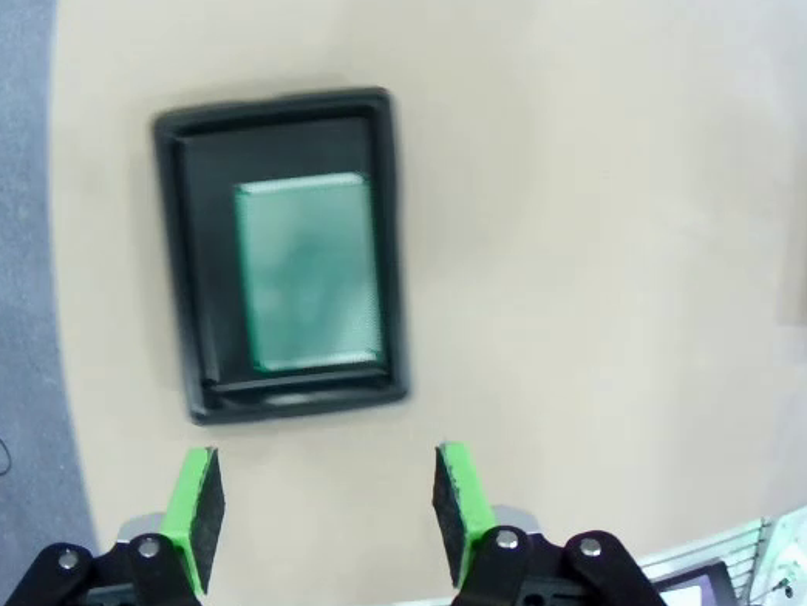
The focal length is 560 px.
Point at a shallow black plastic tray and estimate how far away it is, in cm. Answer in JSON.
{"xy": [336, 130], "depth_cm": 32.5}
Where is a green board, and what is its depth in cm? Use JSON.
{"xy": [305, 229], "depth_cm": 33.8}
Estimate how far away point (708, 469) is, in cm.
39.9
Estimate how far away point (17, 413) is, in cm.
127.0
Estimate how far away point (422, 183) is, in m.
0.339
